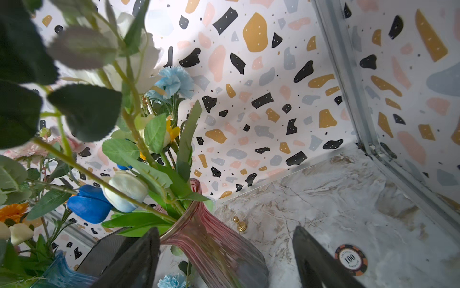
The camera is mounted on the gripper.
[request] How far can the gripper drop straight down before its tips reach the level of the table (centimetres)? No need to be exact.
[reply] about 25 cm
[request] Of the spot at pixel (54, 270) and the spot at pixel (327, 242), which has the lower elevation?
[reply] the spot at pixel (327, 242)
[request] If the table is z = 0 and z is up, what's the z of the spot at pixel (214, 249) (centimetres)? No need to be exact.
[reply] about 14 cm
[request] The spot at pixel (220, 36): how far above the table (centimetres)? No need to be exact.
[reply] about 36 cm
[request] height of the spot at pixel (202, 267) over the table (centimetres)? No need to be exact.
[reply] about 13 cm
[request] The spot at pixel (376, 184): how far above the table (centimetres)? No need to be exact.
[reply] about 0 cm
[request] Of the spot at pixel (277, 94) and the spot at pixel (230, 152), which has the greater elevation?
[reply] the spot at pixel (277, 94)
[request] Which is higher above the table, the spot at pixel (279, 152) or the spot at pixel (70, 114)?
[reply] the spot at pixel (70, 114)
